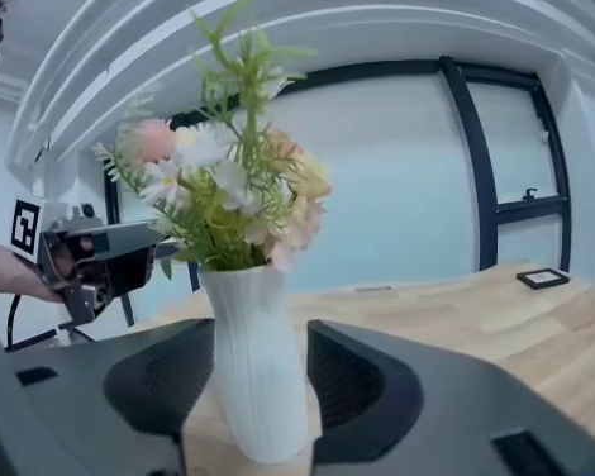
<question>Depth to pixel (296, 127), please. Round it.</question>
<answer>96 centimetres</answer>
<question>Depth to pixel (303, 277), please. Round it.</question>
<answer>107 centimetres</answer>
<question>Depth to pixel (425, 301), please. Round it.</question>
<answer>50 centimetres</answer>
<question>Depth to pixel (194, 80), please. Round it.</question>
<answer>71 centimetres</answer>
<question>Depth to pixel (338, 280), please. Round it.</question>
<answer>105 centimetres</answer>
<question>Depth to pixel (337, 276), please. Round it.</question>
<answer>105 centimetres</answer>
